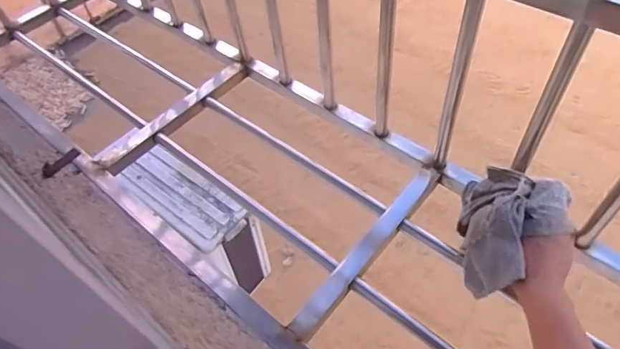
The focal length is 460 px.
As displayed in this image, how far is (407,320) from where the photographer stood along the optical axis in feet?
1.752

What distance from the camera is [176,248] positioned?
0.589 m

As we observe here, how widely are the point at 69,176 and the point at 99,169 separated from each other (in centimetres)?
4.4

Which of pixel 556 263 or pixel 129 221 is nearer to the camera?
pixel 556 263

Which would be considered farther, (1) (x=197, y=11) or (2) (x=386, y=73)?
(1) (x=197, y=11)

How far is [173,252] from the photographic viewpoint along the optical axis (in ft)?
1.924

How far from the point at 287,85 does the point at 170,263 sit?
0.362 meters

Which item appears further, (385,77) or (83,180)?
(83,180)

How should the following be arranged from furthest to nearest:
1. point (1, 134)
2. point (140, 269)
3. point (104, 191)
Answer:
point (1, 134) > point (104, 191) > point (140, 269)

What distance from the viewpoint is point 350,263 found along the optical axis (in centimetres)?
56.2

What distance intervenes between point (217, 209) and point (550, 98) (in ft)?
4.178

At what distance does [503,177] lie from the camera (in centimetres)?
54.7

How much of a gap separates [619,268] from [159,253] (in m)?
0.559

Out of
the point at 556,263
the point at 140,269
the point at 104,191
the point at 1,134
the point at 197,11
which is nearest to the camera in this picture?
the point at 556,263

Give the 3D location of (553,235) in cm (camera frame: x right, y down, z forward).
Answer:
(26.6, 6.7, 50.6)

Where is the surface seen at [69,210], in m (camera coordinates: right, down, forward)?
(-0.342, 0.051, 0.640)

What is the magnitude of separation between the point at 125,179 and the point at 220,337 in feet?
3.752

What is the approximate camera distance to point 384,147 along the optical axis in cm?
69.4

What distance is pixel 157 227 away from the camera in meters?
0.608

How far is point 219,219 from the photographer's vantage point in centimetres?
157.3

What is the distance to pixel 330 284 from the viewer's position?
1.790 feet

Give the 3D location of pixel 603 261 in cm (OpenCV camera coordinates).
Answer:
(34.8, 10.4, 55.0)

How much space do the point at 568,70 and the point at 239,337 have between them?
435 mm
